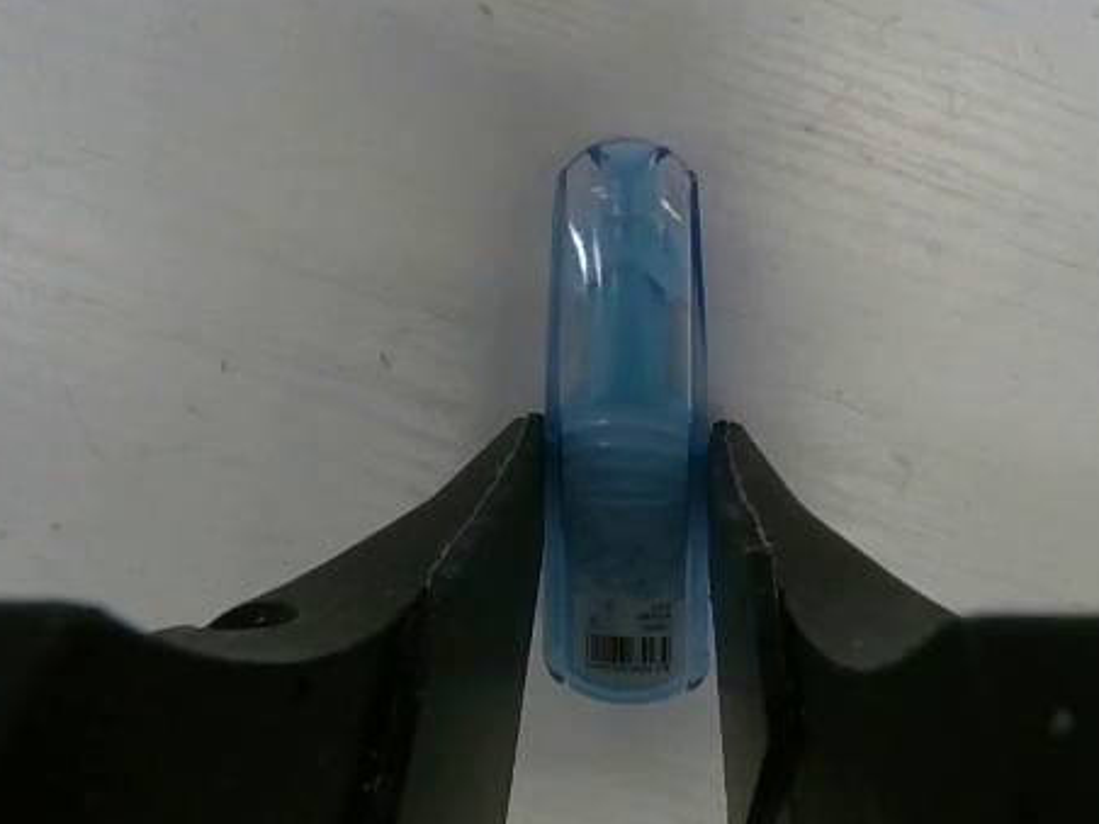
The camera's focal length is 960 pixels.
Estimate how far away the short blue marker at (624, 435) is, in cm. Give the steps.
True span ≈ 8.4 cm
Endpoints: (624, 139), (624, 701)
Apparent span = 701 − 139 = 562 px
Depth = focal length × true span ÷ apparent span = 960 × 8.4 ÷ 562 = 14.3 cm
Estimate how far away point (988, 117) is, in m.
0.142
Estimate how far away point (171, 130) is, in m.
0.139
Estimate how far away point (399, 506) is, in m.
0.154
